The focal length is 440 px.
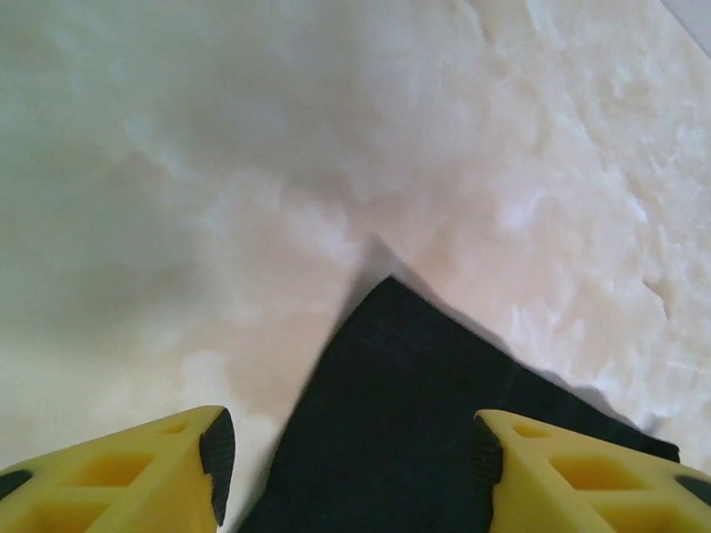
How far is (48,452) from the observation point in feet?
0.350

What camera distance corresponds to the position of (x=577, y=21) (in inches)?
6.65

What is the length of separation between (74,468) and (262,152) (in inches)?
3.45

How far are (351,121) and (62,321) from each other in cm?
9.6

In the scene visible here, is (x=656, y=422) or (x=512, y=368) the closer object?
(x=512, y=368)

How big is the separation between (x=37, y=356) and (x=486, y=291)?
13.8 cm

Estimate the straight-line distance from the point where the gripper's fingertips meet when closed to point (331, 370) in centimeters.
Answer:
4.2

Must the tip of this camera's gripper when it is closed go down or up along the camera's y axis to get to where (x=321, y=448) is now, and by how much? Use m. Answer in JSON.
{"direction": "down", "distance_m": 0.021}

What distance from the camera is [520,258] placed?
0.541 feet

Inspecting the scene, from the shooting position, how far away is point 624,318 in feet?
0.632

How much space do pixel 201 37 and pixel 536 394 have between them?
168 mm

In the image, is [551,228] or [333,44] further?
[551,228]

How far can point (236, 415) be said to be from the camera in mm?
125

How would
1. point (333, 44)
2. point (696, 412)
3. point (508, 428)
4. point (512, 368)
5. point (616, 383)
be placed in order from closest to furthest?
point (508, 428) < point (333, 44) < point (512, 368) < point (616, 383) < point (696, 412)

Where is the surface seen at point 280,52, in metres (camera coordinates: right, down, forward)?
(-0.019, -0.062, 0.123)

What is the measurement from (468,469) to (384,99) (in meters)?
0.132

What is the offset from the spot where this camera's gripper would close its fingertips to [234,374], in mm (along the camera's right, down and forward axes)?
(-33, -4, 31)

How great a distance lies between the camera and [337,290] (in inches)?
5.33

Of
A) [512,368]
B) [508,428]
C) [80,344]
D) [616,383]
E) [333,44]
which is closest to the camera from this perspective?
[508,428]

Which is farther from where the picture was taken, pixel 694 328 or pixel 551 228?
pixel 694 328

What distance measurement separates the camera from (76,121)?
0.105 meters

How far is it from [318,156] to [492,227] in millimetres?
70

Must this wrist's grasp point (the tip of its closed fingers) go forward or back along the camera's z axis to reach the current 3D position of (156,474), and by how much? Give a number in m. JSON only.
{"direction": "back", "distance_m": 0.030}

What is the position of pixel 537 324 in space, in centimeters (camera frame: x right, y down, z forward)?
(7.4, 2.1, 17.1)

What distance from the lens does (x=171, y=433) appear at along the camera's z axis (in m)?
0.078

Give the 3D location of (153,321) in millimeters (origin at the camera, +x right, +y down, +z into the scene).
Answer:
(-51, 14, 115)

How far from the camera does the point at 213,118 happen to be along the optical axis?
117 mm
